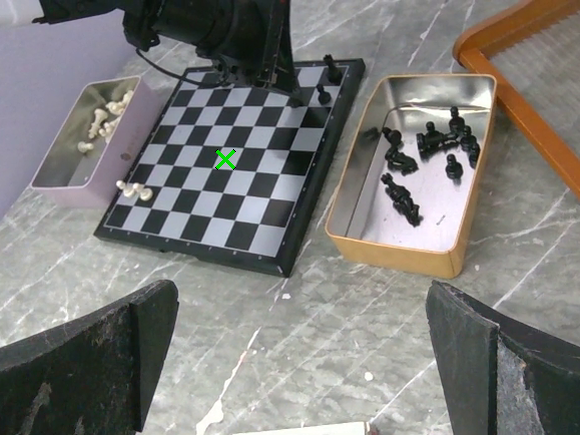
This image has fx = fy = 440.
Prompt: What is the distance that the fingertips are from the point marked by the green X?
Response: 40.2 cm.

